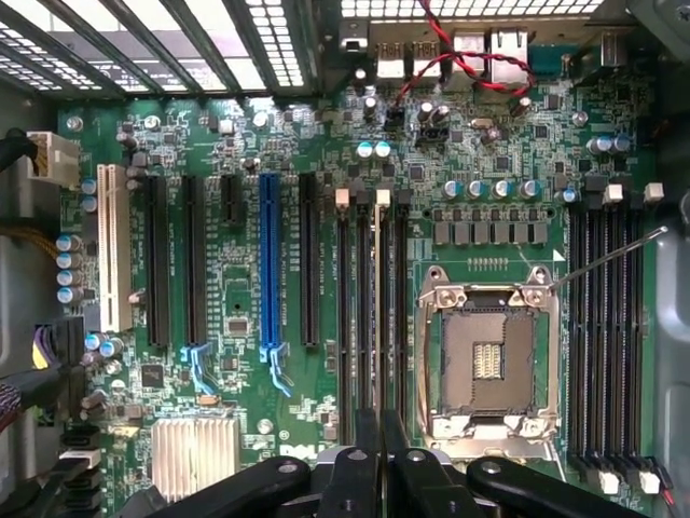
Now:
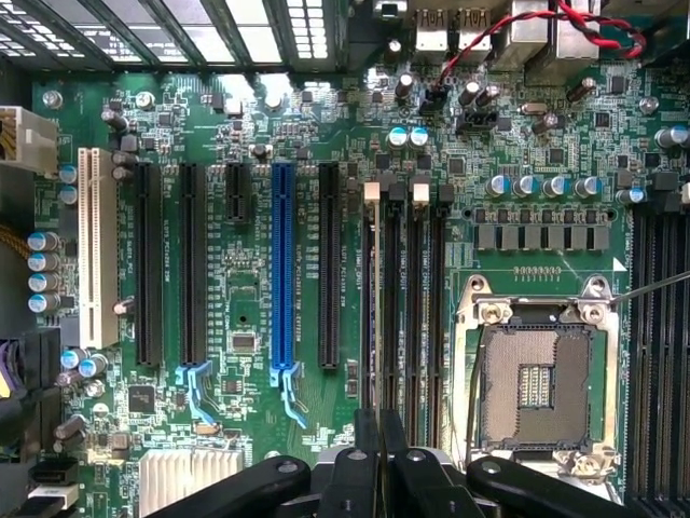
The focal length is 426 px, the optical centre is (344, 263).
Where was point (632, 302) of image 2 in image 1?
[570, 287]
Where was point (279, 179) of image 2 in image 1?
[266, 187]
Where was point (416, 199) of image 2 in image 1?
[379, 202]
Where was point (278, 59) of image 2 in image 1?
[263, 87]
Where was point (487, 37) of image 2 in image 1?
[437, 65]
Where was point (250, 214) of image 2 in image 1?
[242, 217]
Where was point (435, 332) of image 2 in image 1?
[400, 316]
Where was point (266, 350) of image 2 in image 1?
[257, 332]
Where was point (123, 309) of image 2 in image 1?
[136, 299]
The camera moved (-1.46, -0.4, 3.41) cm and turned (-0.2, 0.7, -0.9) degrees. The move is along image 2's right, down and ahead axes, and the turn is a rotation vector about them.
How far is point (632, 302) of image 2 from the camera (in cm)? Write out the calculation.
In image 1: (570, 287)
Lens distortion: small
Corrected for the turn = (570, 287) rotated by (0.2, -0.7, 0.9) degrees = (563, 289)
Parallax in x = 563 - 632 = -69 px
Pixels from centre = 563 - 344 = 219 px
Depth = (focal length * move right - pixels from centre * move ahead) / parallax = (426 * (-1.46) - 219 * 3.41) / (-69) = (-621.96 - 746.79) / (-69) = -1368.75 / (-69) = 19.8 cm
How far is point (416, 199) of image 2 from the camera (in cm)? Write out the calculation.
In image 1: (379, 202)
Lens distortion: small
Corrected for the turn = (379, 202) rotated by (0.2, -0.7, 0.9) degrees = (375, 201)
Parallax in x = 375 - 416 = -41 px
Pixels from centre = 375 - 344 = 31 px
Depth = (focal length * move right - pixels from centre * move ahead) / parallax = (426 * (-1.46) - 31 * 3.41) / (-41) = (-621.96 - 105.71) / (-41) = -727.67 / (-41) = 17.7 cm
